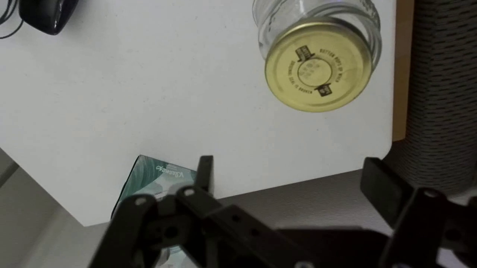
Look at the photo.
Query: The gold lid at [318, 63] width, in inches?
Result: I'd estimate 2.6 inches.
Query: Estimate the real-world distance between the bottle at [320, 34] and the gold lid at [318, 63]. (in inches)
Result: The distance is about 0.7 inches.
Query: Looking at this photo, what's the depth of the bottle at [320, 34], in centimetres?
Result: It's roughly 16.4 centimetres from the lens.
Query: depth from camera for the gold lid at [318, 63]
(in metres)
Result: I'd estimate 0.176 metres.
